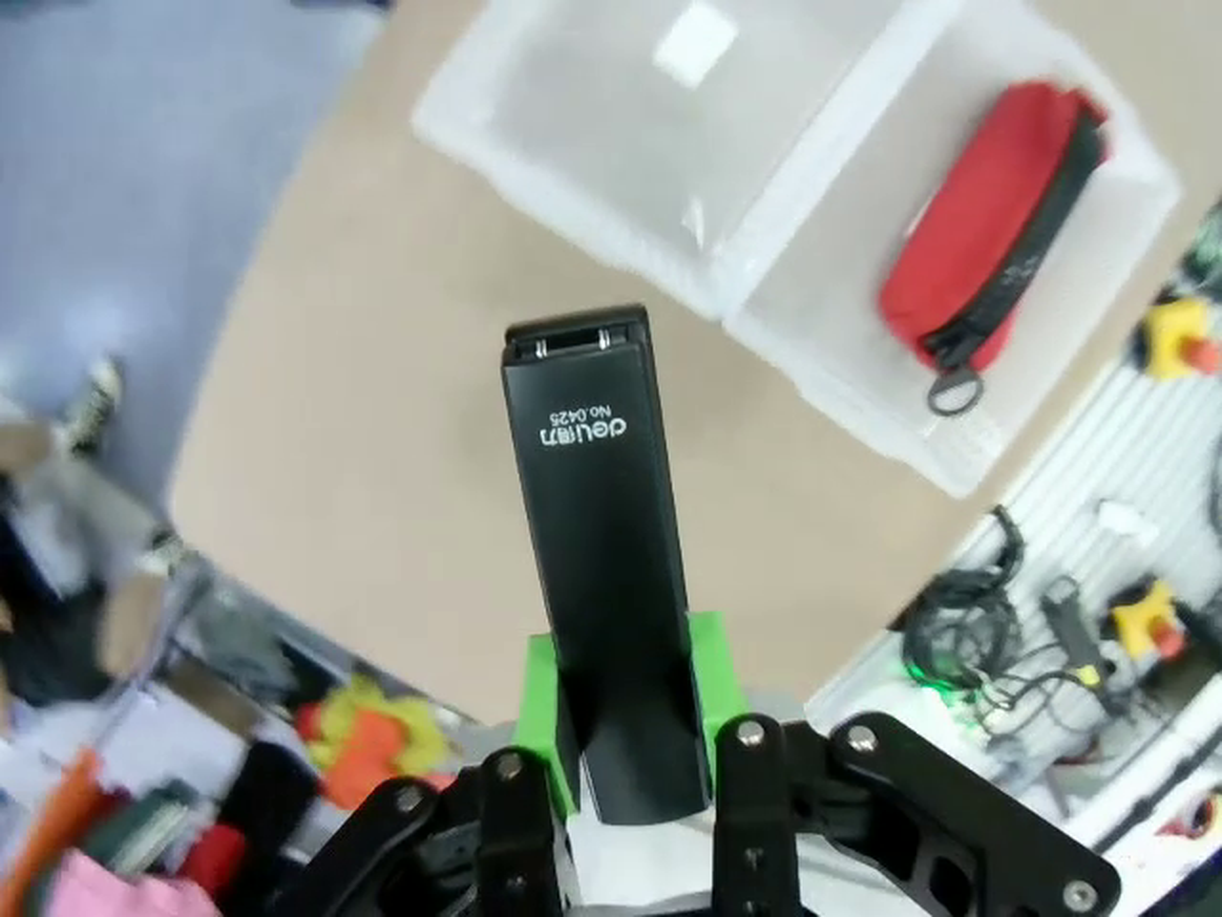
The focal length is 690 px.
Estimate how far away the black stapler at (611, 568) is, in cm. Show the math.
Actual size ≈ 2.7 cm
Edge pixels: (540, 580), (680, 558)
Size in pixels = sqrt((680 - 540)^2 + (580 - 558)^2) = 142 px
Depth = focal length * actual size / size in pixels = 690 * 2.7 / 142 = 13.1 cm
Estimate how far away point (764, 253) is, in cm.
37.7
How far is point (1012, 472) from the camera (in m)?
0.508
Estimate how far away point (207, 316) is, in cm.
132.9
